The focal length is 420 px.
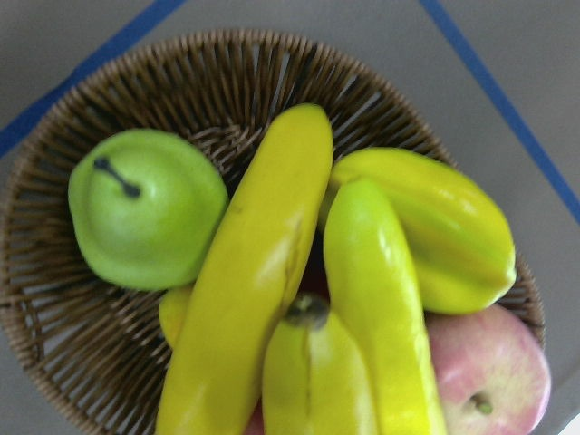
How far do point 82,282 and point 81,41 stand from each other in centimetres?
12.2

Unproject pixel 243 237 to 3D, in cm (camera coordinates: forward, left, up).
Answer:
(14.8, 1.7, -0.8)

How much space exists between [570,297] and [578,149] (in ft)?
0.335

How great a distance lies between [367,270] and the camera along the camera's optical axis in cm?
13.0

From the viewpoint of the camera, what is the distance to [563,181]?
0.276 metres

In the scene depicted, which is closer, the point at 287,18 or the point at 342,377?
the point at 342,377

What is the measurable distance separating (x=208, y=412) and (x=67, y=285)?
114mm

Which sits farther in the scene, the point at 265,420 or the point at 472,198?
the point at 472,198

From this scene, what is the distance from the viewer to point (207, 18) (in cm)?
21.7

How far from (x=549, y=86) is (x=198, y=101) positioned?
21.8cm

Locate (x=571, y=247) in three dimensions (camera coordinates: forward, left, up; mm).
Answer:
(284, -192, -22)

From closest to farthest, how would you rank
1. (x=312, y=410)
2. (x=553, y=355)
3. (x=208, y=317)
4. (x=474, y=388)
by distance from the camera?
1. (x=312, y=410)
2. (x=208, y=317)
3. (x=474, y=388)
4. (x=553, y=355)

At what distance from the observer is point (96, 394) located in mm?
212

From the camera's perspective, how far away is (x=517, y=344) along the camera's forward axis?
17.8cm

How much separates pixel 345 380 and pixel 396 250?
0.139ft

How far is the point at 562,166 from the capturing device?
10.78 inches

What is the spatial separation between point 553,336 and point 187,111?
287mm

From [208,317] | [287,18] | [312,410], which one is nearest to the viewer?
[312,410]

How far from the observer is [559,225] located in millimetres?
280

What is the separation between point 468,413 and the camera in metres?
0.167

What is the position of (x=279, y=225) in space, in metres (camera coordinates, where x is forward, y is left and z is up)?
(0.145, 0.004, -0.003)

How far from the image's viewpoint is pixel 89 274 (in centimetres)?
21.4

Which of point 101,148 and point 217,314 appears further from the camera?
point 101,148
